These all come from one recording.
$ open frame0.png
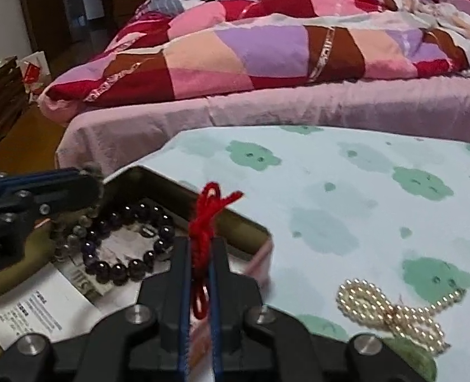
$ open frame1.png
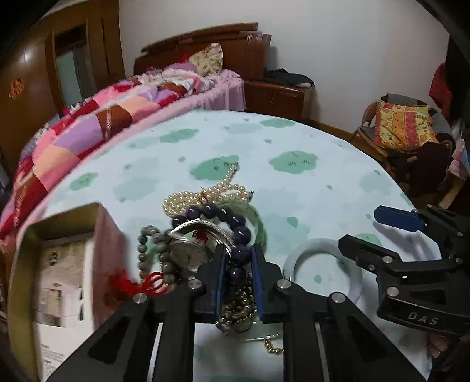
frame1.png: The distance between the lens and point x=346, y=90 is 118.7 cm.
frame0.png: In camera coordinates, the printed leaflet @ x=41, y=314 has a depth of 21.9 cm.
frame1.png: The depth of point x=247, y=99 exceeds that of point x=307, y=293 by 131.6 cm.
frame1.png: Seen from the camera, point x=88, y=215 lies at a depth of 14.0 cm.
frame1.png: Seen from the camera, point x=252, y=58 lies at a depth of 120.5 cm.
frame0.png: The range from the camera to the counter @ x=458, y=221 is 27.7 cm.
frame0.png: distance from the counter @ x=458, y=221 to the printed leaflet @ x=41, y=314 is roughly 36.8 cm
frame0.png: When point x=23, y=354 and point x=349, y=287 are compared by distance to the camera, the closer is point x=23, y=354.
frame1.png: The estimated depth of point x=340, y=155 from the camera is 23.7 cm.
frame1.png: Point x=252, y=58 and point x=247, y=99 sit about 40.8 cm from each other.
